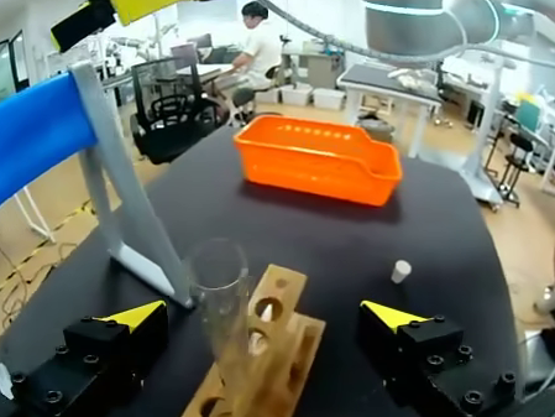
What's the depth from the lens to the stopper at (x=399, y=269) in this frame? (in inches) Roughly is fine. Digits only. 12
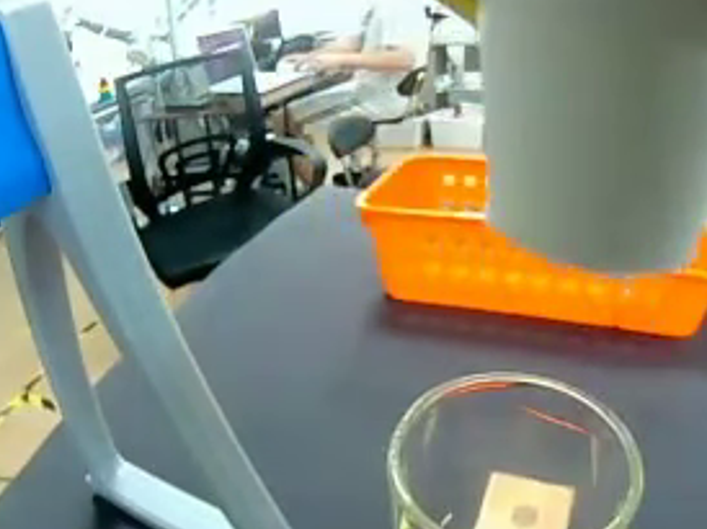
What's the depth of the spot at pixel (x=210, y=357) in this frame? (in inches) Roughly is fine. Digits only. 16
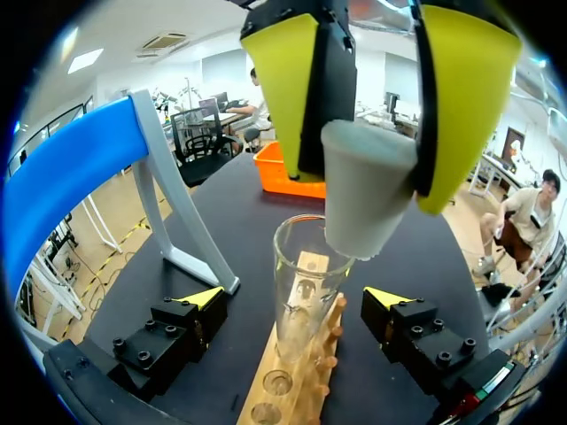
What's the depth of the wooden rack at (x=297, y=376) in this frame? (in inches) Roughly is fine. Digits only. 6
